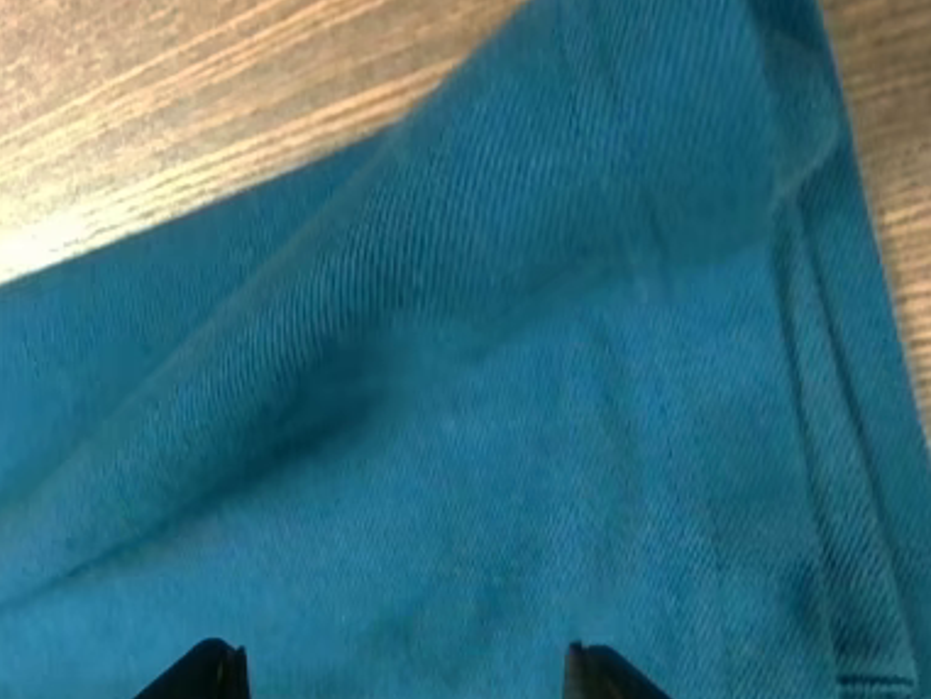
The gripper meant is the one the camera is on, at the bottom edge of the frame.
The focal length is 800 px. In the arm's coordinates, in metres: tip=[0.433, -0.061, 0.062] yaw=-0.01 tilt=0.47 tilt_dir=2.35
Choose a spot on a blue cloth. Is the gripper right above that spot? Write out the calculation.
Blue cloth: at (458, 411)
Spot straight below the gripper: (527, 525)
Gap right in the picture ≈ -0.015 m
Gap up in the picture ≈ 0.022 m
Picture right, in the arm's axes = (cos(yaw), sin(yaw)) = (cos(-0.01), sin(-0.01)) = (1.000, -0.010)
Picture up, in the arm's axes = (-sin(yaw), cos(yaw)) = (0.010, 1.000)
Move = gap right * picture right + gap up * picture up = -0.015 * (1.000, -0.010) + 0.022 * (0.010, 1.000) = (-0.015, 0.022) m
Target = tip + move = (0.433, -0.061) + (-0.015, 0.022) = (0.418, -0.039) m
Distance to move = sqrt((-0.015)^2 + 0.022^2) = 0.027 m
Lined up (within 0.02 m)? 0.027 >= 0.02, so no
